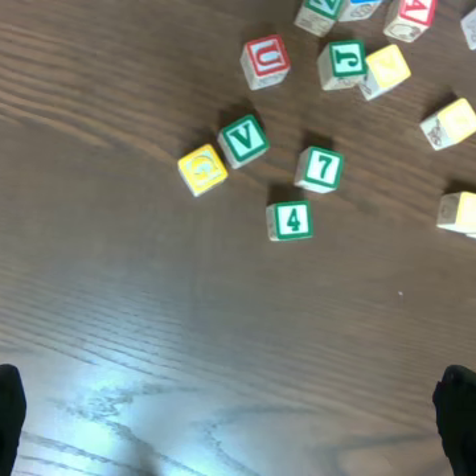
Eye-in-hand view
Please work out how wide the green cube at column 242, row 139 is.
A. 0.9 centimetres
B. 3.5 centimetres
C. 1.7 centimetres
B
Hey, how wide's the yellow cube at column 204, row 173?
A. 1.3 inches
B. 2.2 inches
A
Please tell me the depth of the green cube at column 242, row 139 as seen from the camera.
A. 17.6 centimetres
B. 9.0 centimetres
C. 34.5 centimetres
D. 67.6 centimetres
C
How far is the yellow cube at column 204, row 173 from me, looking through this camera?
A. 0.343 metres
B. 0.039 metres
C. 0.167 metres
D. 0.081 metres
A
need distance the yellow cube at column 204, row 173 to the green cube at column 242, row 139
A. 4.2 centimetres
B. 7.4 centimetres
A
